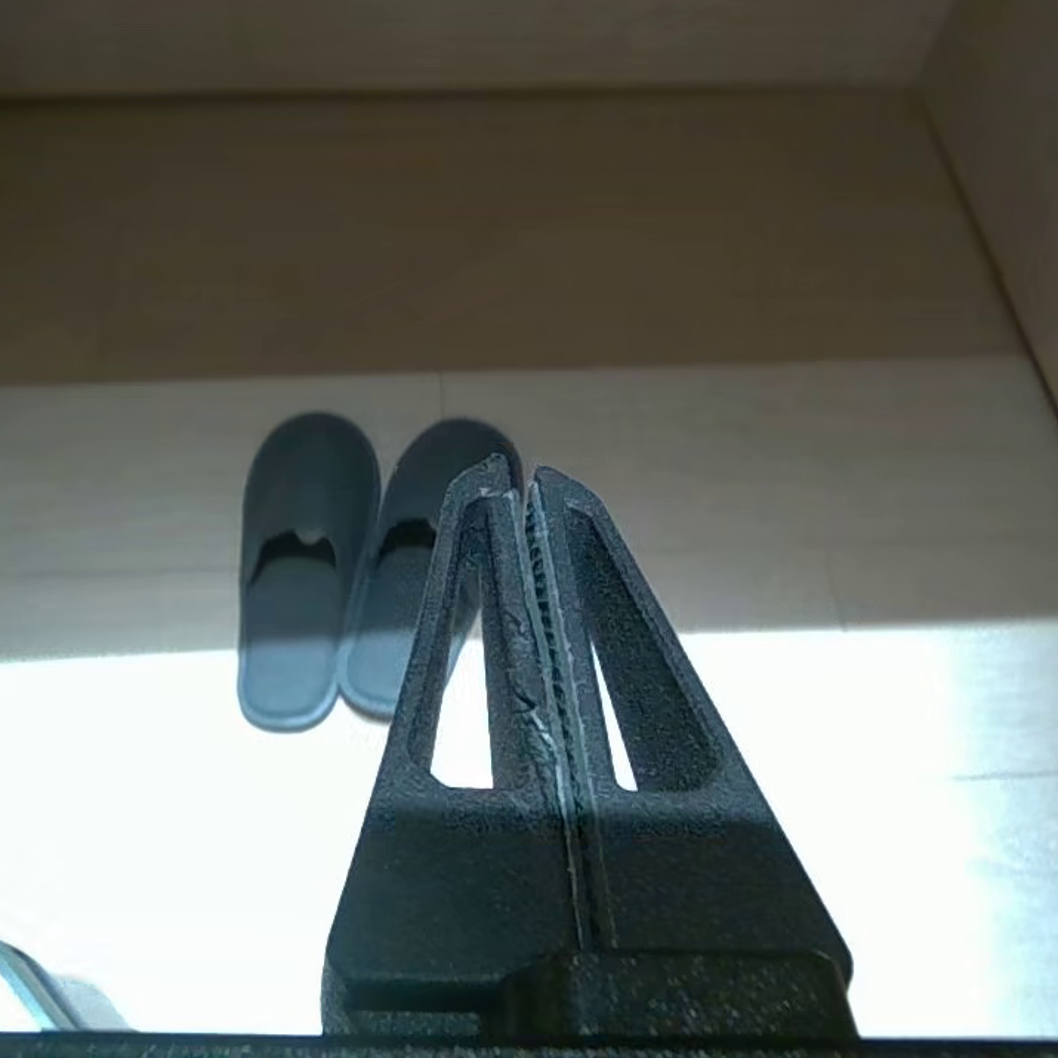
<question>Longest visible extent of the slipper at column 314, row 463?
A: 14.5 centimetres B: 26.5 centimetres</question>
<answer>B</answer>
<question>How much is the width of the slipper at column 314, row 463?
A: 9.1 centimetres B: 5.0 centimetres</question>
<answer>A</answer>
